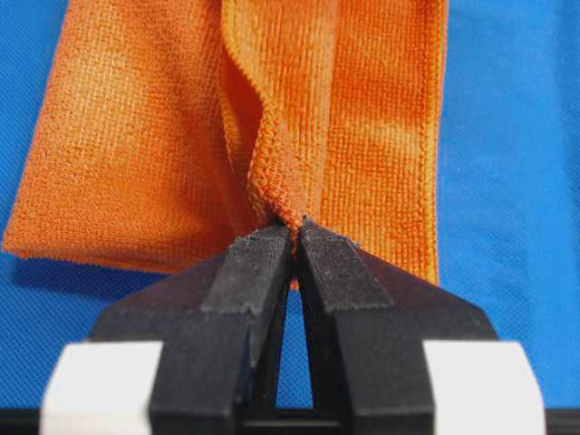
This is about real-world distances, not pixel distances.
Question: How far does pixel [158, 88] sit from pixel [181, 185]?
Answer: ~3.8 cm

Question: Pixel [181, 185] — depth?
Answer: ~19.1 cm

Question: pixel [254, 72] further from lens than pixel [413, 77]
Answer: No

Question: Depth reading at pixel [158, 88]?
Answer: ~20.2 cm

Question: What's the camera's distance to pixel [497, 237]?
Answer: ~20.6 cm

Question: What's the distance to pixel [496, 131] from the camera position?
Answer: ~22.1 cm

